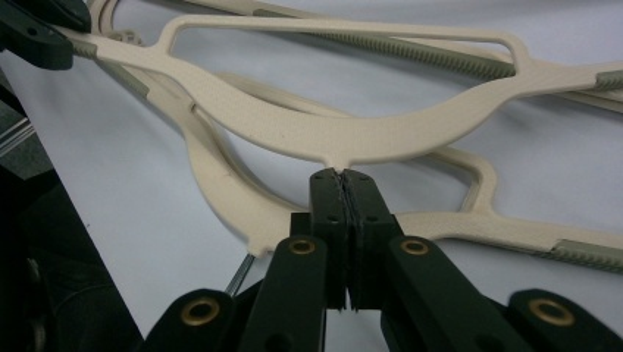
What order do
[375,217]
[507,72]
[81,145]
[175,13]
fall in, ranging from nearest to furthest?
1. [375,217]
2. [507,72]
3. [81,145]
4. [175,13]

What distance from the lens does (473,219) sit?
0.404 feet

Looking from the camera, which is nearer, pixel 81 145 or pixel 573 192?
pixel 573 192

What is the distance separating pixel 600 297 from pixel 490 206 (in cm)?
4.5

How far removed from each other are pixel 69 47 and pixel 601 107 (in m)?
0.221

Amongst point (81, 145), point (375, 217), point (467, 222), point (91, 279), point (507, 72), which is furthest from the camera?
point (91, 279)

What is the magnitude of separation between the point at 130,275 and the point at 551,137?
195mm

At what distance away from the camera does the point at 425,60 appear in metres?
0.162

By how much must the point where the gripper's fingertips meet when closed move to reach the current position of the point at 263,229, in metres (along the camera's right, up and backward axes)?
(-0.026, -0.011, -0.004)

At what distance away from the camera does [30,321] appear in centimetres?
21.5

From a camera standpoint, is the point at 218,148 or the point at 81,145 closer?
the point at 218,148

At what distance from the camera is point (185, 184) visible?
0.158 metres

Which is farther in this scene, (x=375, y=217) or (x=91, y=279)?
(x=91, y=279)

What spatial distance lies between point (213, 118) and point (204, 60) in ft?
0.359

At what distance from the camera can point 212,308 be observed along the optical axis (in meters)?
0.056

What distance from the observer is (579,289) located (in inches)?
4.38

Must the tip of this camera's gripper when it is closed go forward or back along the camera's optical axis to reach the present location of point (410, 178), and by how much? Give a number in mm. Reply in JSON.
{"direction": "forward", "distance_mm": 26}

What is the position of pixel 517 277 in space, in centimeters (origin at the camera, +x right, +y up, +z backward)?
(7.6, -3.7, -11.6)

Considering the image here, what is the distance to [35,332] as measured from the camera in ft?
0.698

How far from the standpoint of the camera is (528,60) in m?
0.115

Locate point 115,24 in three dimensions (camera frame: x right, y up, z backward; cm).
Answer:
(-13.4, 10.5, -21.8)

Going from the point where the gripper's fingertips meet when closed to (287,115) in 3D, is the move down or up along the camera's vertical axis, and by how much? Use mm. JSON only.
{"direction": "up", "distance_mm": 27}

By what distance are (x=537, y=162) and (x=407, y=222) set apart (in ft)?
0.231

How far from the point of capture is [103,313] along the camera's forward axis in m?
0.219

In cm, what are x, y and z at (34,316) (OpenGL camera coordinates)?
(-19.1, -9.7, -22.0)

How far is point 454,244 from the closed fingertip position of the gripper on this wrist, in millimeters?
52

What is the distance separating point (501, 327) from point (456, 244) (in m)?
0.082
